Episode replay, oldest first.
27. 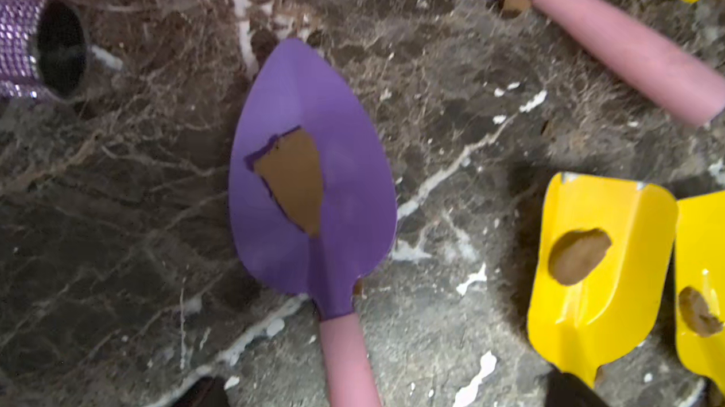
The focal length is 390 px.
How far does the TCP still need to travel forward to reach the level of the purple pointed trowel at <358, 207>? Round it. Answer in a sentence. In the gripper's forward direction, the gap from the tips to the purple pointed trowel at <358, 207> measures 9 centimetres.
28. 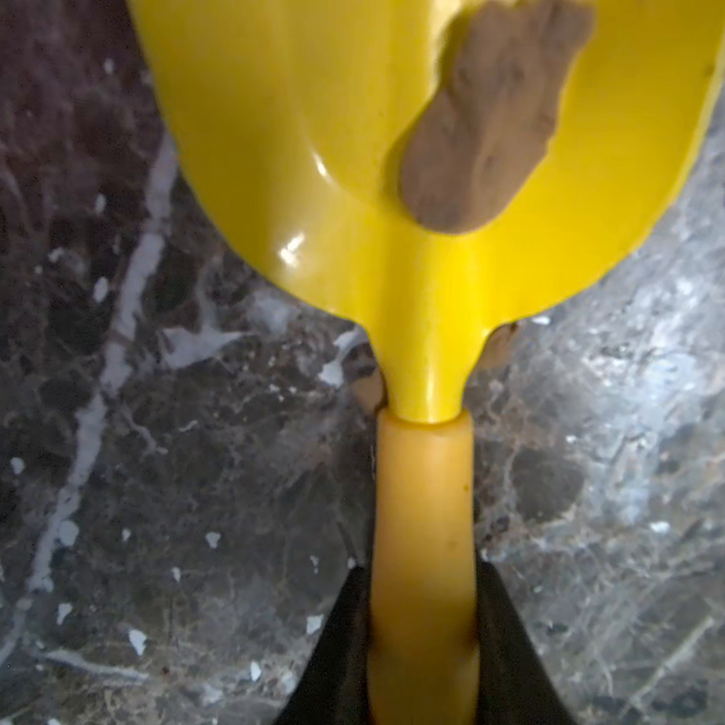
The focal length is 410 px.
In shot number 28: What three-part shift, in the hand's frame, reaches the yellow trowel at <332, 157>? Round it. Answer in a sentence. To land the fingertips on the yellow trowel at <332, 157>, translate the gripper 1 centimetre left, 8 centimetres up and 1 centimetre forward.
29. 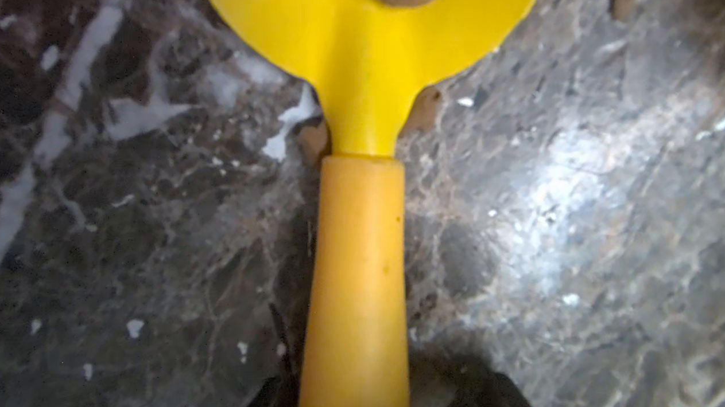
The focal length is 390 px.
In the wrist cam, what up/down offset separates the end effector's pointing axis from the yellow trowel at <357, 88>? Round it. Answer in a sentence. For the arm to point straight at the yellow trowel at <357, 88>, its up/down shift in the gripper's own frame is 7 centimetres up.
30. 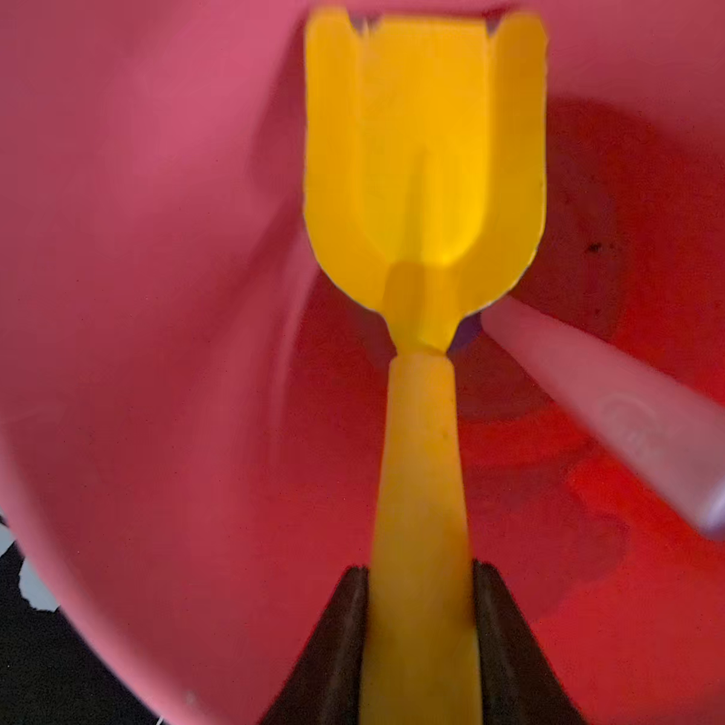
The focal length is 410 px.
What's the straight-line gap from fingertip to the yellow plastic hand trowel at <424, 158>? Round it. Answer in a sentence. Right now, the yellow plastic hand trowel at <424, 158> is 11 centimetres from the gripper tips.
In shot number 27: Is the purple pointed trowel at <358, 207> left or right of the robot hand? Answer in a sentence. Compared with the jaws, the purple pointed trowel at <358, 207> is off to the left.
